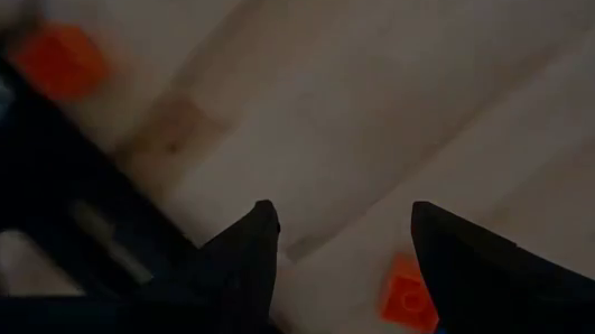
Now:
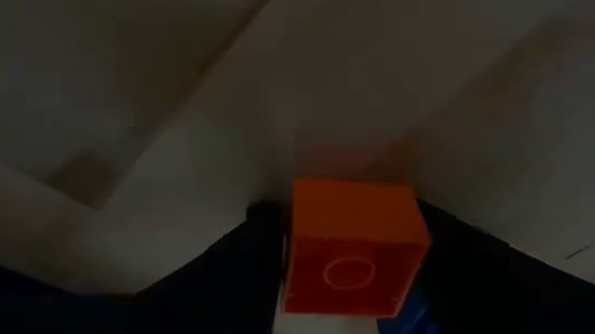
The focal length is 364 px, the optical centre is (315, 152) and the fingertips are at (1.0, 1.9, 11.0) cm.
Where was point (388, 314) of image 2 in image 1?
[428, 330]
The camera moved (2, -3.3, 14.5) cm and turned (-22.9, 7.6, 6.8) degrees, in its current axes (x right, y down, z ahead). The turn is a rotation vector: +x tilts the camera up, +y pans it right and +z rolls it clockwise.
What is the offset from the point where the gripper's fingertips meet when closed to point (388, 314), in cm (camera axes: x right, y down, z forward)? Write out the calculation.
In image 1: (428, 330)
Lens distortion: small
Without the rotation = (428, 330) rotated by (22.9, -7.6, -6.8) degrees = (378, 160)
Parallax in y = 160 − 314 = -154 px
Pixels from centre = 160 − 152 = 8 px
Depth = (focal length × move down − pixels from centre × move ahead) / parallax = (364 × (-3.3) − 8 × 14.5) / (-154) = (-1201.2 − 116) / (-154) = -1317.2 / (-154) = 8.6 cm
Right of the camera = (x − centre x) × depth / focal length = (388 − 315) × 8.6 / 364 = 1.7 cm
Down from the camera = (y − centre y) × depth / focal length = (314 − 152) × 8.6 / 364 = 3.8 cm
From the fingertips = (right, down, depth) − fingertips = (1.7, 3.8, 8.6) − (1.0, 1.9, 11.0) = (0.7, 1.9, -2.4) cm
Between the fingers? maybe
